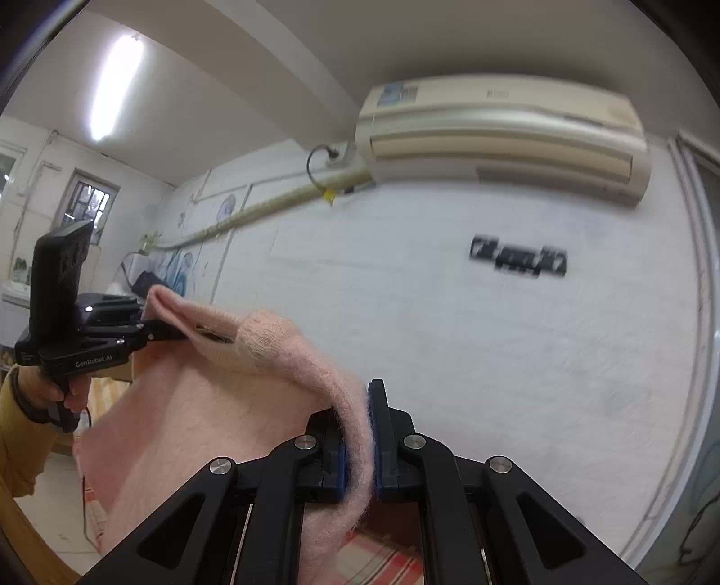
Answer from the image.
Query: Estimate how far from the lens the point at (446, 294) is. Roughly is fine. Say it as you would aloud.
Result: sixty-four centimetres
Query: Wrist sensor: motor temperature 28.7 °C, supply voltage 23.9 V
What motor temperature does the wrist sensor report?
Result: 28.7 °C
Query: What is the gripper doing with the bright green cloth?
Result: The cloth is pink, not green; it is being held.
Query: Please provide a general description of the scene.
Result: The photo shows an indoor room with white walls, a lit tube light on the ceiling and an air conditioner mounted high on the wall. In the foreground, black grippers hold a soft piece of fabric, and a person's hand grasps the handle of the device on the left. A barred window is visible in the background.
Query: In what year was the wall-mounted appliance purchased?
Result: The photo cannot show that.
